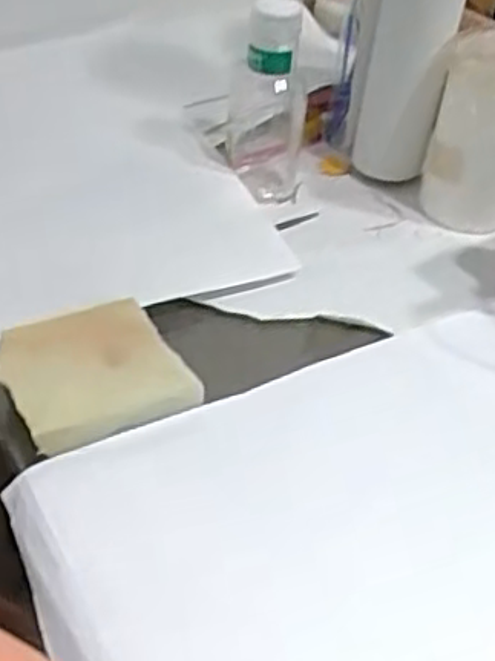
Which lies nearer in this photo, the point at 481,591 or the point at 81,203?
the point at 481,591

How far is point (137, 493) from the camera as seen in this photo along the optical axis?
568mm

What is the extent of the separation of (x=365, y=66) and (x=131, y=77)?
21.3cm

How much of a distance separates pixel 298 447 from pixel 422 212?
0.30 meters

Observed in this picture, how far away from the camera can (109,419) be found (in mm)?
563

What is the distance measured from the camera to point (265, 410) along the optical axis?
61.2cm

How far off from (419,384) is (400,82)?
0.29 metres

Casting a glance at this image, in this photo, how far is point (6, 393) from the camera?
57.0cm

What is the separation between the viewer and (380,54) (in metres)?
0.78

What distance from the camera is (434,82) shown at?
0.76 metres

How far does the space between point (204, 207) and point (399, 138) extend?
0.18m

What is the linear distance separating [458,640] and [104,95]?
0.56 meters

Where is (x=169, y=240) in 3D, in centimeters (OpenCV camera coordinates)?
(-7.6, -8.7, 87.1)

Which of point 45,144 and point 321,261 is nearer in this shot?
point 321,261

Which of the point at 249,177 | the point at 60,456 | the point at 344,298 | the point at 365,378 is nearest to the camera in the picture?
the point at 60,456

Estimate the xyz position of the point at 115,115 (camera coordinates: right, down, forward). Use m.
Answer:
(-0.123, -0.199, 0.849)

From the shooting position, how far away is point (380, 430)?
60.8 centimetres

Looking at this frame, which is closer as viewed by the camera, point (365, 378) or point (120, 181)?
point (365, 378)

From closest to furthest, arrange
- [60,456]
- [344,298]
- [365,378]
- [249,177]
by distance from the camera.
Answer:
[60,456], [365,378], [344,298], [249,177]

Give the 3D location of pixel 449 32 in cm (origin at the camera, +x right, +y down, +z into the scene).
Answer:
(16.1, -23.6, 73.8)

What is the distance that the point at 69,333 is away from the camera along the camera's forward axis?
61.2 centimetres

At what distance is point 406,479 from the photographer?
59.3 cm

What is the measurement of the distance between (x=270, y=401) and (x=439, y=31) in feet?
1.11
